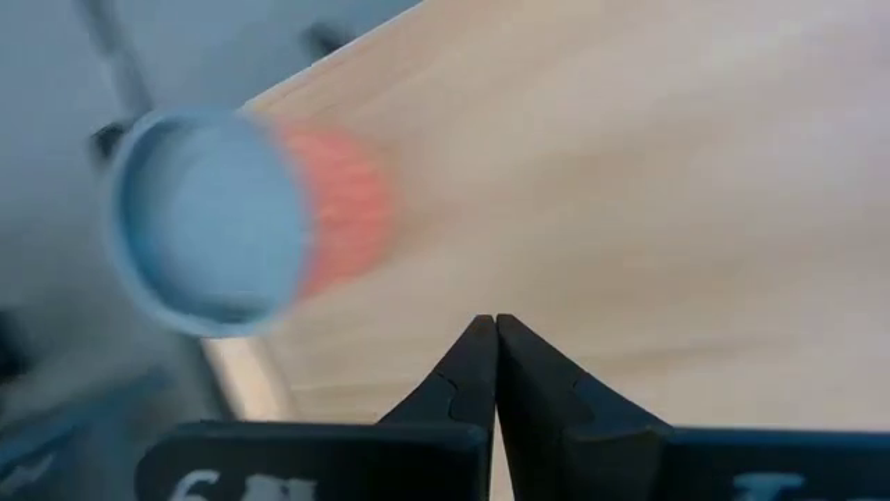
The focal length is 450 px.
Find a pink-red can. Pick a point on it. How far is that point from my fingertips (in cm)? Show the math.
Where the fingertips would meet: at (490, 334), depth ≈ 11.0 cm
Pink-red can: at (223, 221), depth ≈ 12.3 cm
Forward = object depth - fingertip depth = 12.3 - 11.0 = 1.3 cm
Right of the fingertips ≈ -7.2 cm
Down from the fingertips ≈ -2.8 cm
Straight-line distance = sqrt(forward^2 + right^2 + down^2) = sqrt(1.3^2 + (-7.2)^2 + (-2.8)^2) = 7.8 cm
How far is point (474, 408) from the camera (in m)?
0.062
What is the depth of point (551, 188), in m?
0.156
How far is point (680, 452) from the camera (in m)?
0.035
